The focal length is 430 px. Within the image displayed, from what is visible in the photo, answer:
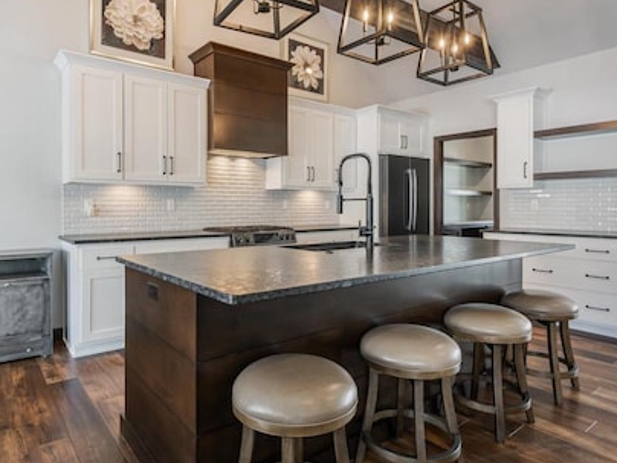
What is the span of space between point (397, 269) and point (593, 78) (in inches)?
159

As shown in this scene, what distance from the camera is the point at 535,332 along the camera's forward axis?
406cm

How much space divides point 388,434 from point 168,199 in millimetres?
3074

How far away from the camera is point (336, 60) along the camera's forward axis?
5.78 metres

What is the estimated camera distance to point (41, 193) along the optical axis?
3.60 m

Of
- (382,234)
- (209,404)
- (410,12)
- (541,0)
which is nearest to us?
(209,404)

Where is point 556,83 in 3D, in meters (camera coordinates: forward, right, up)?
(4.65, 2.67, 1.62)

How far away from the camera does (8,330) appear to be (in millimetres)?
3178

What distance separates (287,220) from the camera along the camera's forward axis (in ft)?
17.7

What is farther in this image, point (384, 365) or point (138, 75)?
point (138, 75)

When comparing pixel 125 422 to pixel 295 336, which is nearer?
pixel 295 336

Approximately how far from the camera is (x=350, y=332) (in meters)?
2.06

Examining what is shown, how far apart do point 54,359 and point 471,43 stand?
12.7 feet

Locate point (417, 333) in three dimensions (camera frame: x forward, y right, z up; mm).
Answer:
(1924, 469, -438)

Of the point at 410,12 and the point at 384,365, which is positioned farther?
the point at 410,12

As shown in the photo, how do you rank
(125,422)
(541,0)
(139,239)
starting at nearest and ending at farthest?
(125,422) → (139,239) → (541,0)

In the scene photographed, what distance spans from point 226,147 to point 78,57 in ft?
5.00

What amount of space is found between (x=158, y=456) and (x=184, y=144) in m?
2.85

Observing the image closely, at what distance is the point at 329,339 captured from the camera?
1979 millimetres

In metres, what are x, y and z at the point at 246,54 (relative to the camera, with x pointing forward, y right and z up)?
(4.25, -0.65, 1.85)

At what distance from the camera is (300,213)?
5.51 meters

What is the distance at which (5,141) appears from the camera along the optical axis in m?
3.40

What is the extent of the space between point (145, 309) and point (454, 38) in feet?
8.08
